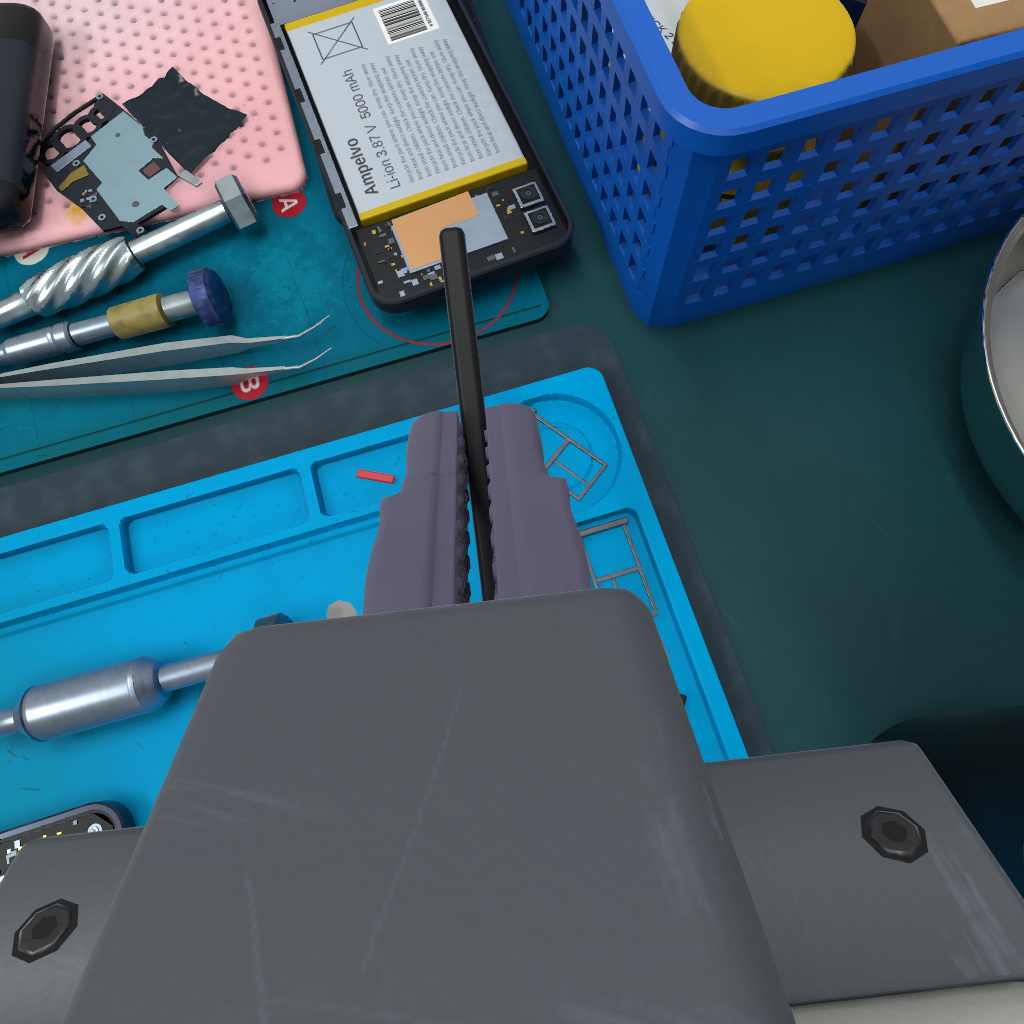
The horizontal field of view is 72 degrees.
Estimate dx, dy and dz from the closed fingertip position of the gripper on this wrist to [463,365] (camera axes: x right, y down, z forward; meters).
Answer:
(-0.003, -0.017, -0.004)

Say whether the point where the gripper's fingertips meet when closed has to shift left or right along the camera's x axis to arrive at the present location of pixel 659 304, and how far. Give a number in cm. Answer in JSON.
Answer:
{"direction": "right", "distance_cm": 5.8}

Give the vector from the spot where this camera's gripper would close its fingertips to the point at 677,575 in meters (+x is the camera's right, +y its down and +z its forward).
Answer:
(0.060, 0.037, 0.051)

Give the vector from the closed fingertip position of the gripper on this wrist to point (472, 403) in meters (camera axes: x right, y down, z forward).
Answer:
(-0.001, -0.008, -0.003)

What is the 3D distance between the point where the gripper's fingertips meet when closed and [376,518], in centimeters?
7.4

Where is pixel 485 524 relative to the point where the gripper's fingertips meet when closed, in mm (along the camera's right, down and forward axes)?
(2, 20, 0)

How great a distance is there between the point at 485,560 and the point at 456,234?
75 mm

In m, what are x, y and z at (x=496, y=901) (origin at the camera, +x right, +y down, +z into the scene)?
(-0.001, 0.018, 0.032)

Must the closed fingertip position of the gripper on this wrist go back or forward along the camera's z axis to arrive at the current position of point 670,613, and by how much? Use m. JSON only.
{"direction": "forward", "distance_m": 0.050}

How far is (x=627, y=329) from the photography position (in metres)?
0.253

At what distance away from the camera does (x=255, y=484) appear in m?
0.236

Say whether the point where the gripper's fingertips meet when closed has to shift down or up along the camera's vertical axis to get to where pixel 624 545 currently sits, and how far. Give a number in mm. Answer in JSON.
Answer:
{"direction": "down", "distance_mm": 28}

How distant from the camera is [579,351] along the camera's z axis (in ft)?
0.819

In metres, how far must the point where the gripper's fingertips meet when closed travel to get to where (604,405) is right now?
0.081

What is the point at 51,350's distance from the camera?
249 millimetres

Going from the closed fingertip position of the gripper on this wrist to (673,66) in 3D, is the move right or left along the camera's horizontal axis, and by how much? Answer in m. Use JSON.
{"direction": "right", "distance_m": 0.047}

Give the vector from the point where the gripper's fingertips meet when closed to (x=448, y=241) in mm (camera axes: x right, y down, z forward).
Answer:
(-6, -45, -6)

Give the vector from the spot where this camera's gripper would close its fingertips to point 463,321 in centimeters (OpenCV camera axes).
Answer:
(-0.3, -2.7, -0.5)
